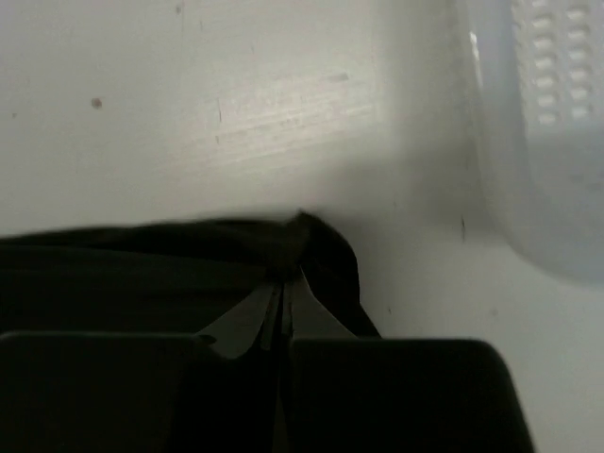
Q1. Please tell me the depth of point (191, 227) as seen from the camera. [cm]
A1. approximately 22cm

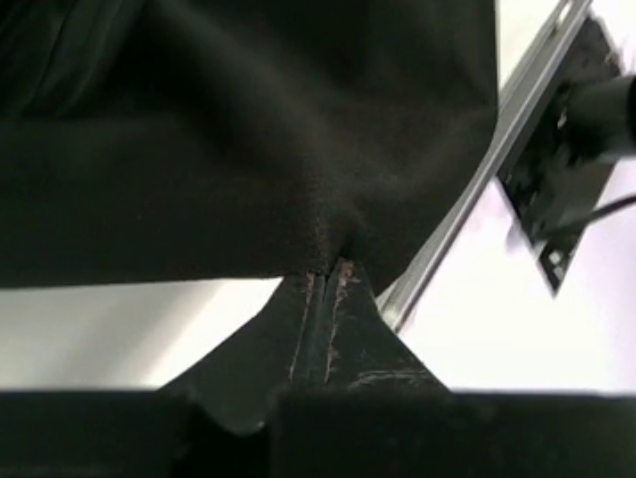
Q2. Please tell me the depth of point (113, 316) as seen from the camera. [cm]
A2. approximately 30cm

